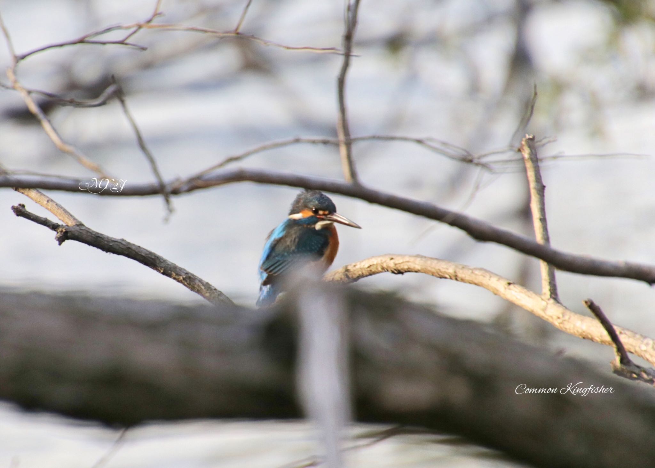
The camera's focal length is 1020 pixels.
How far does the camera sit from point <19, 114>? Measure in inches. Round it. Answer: Approximately 55 in
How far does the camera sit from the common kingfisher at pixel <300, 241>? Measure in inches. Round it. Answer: Approximately 41 in
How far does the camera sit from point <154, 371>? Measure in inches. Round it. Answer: Approximately 18 in
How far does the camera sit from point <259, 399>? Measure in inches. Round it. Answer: Approximately 18 in
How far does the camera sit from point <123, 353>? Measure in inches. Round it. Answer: Approximately 18 in
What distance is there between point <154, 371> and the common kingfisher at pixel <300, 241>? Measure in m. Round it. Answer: Approximately 0.58 m
